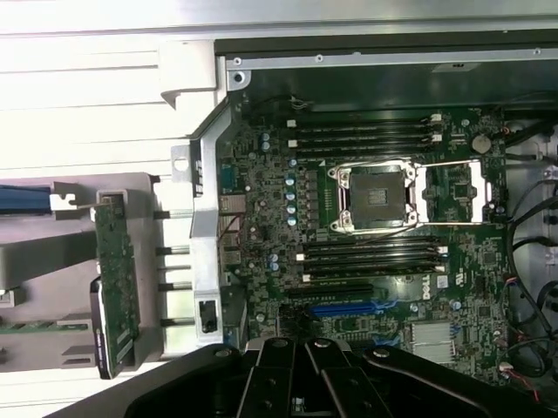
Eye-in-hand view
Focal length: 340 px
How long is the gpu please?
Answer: 16.7cm
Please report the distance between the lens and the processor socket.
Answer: 36.0cm
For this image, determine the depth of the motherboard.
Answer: 35.8cm
